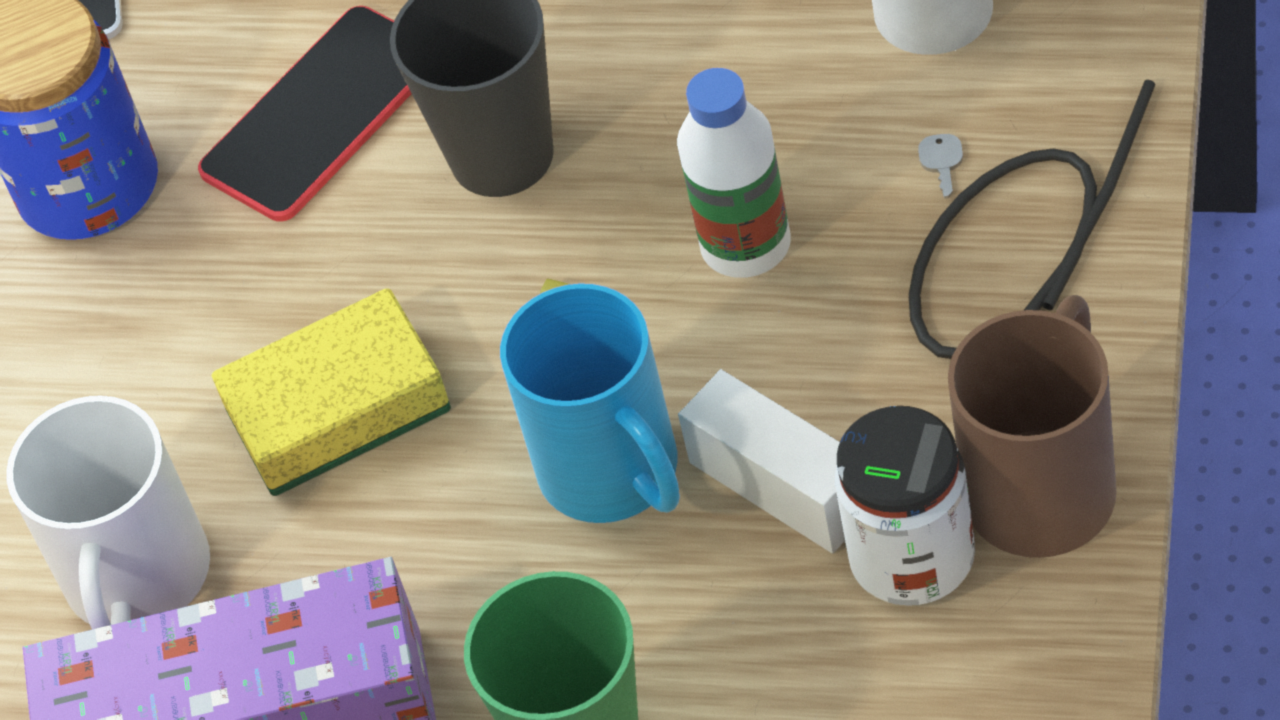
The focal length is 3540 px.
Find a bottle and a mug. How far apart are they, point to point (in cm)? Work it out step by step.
Bottle: pixel (732, 177), depth ≈ 185.1 cm
Mug: pixel (1031, 397), depth ≈ 180.7 cm
Offset in the image plane ≈ 19.0 cm
Depth offset = 185.1 - 180.7 = 4.4 cm
Distance = √(offset in the image plane² + depth offset²) = √(19.0² + 4.4²) = 19.5 cm
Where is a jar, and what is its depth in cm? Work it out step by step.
Location: (904, 505)
Opposite edges: (841, 516), (967, 494)
Apparent size = √((967 - 841)² + (516 - 494)²) = 128 px
Actual size ≈ 6.3 cm
Distance from the camera = focal length × actual size / apparent size = 3540 × 6.3 / 128 = 174.2 cm
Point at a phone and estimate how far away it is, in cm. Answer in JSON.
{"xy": [311, 118], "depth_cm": 202.2}
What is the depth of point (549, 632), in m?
1.731
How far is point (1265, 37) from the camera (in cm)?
282.5
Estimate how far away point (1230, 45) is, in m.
2.569
